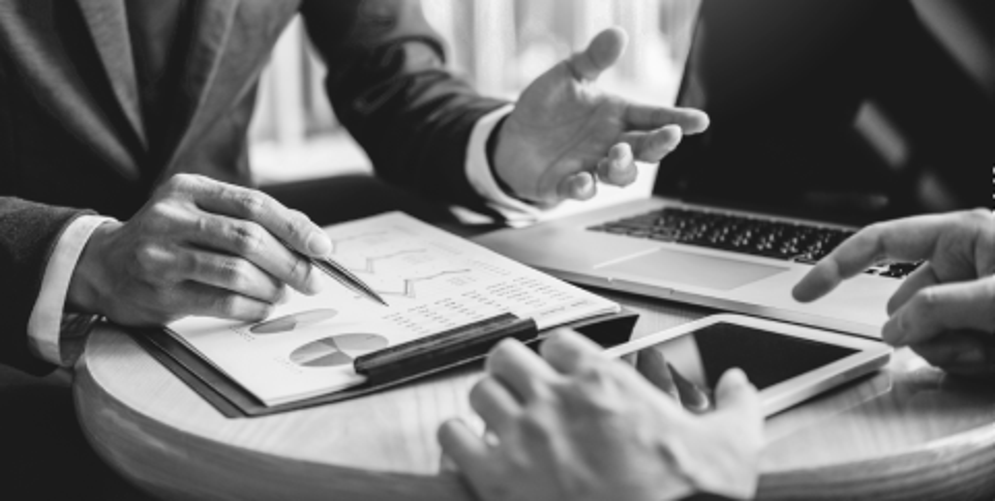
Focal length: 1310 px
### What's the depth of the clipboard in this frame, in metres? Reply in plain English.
About 0.727 m from the camera.

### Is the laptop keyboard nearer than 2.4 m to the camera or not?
yep

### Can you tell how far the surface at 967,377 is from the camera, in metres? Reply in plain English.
Close to 0.752 m.

